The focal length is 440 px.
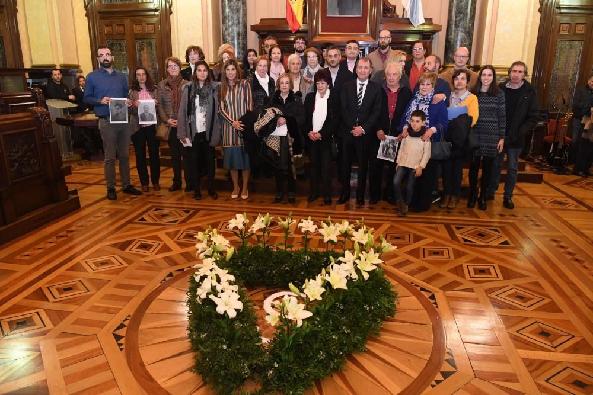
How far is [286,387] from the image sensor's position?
205 centimetres

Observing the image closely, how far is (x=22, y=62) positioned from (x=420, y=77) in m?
8.28

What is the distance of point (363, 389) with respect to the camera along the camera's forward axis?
216 centimetres

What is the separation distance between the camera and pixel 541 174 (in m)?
6.35

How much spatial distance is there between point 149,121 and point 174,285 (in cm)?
270

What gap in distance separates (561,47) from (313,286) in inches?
339

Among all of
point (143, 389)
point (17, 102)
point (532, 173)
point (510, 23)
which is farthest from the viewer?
point (510, 23)

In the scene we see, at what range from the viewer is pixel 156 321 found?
271cm

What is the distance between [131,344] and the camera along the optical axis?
249cm

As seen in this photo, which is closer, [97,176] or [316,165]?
[316,165]

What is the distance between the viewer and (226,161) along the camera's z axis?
512 cm

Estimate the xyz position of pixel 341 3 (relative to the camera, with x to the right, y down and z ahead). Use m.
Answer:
(0.78, -3.37, 7.62)

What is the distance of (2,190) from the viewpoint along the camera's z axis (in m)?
4.04

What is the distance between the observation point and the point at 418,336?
258 cm

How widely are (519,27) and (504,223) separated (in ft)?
16.1

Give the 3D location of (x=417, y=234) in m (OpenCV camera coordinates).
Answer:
(1.17, 0.36, 4.27)

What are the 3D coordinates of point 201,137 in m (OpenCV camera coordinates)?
(-1.11, -0.70, 5.13)

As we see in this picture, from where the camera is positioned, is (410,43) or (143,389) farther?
(410,43)

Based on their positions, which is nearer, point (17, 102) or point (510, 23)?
point (17, 102)

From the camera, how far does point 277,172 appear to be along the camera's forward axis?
5184 mm

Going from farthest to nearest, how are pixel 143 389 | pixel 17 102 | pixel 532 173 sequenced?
pixel 532 173 → pixel 17 102 → pixel 143 389

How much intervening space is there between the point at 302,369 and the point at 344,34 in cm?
680

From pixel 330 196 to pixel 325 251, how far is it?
208cm
